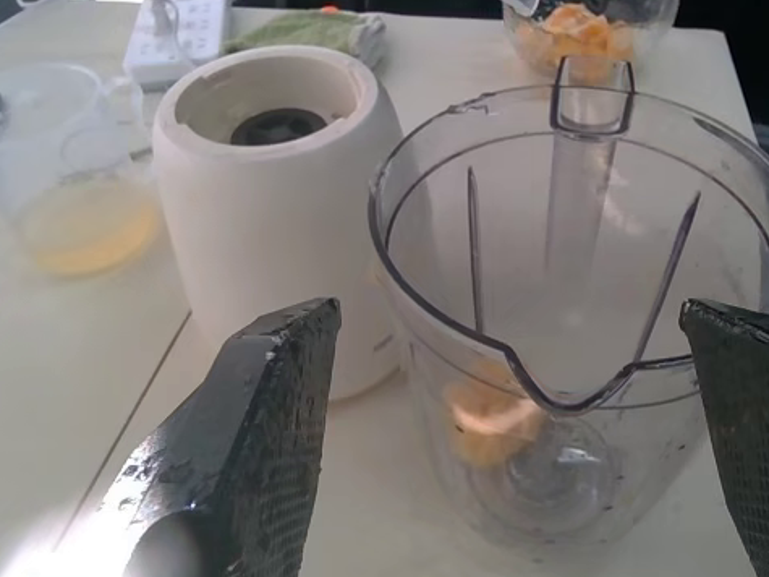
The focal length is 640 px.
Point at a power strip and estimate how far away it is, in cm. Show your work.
Position in the image: (154, 64)
Opposite edges: (130, 38), (225, 38)
Span in the image = 225 − 130 = 95 px
Physical span ≈ 9.2 cm
Distance from the camera = focal length × physical span / span in the image = 640 × 9.2 / 95 = 62.0 cm
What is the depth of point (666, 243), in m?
0.25
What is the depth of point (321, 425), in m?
0.09
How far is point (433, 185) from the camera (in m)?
0.24
